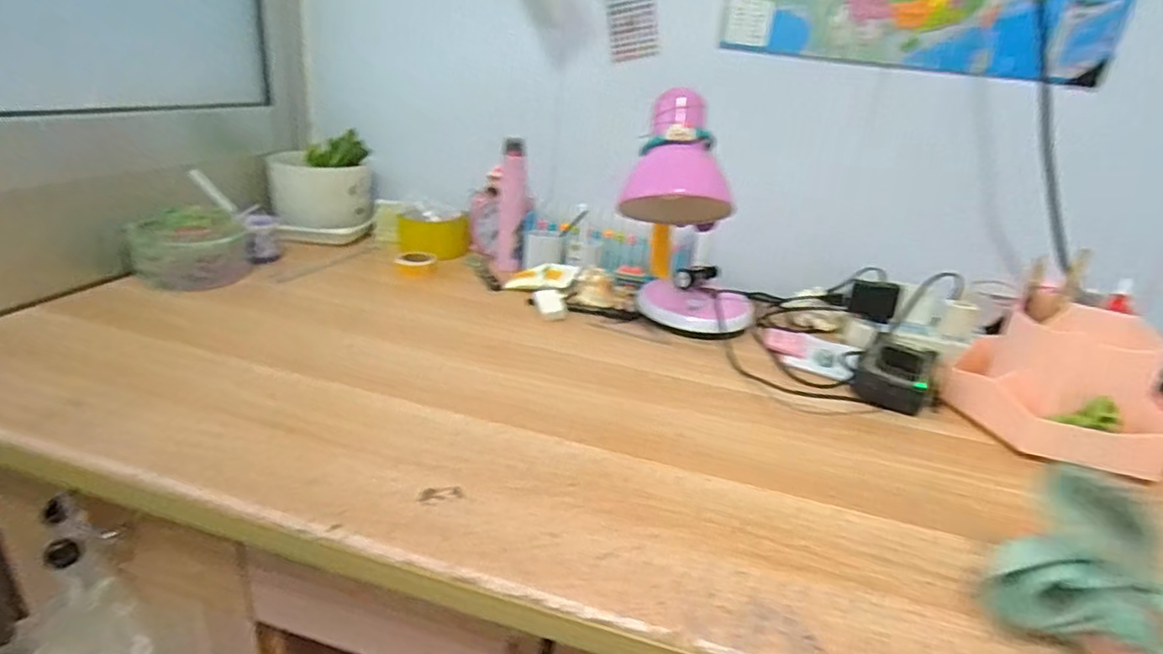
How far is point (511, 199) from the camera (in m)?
0.808
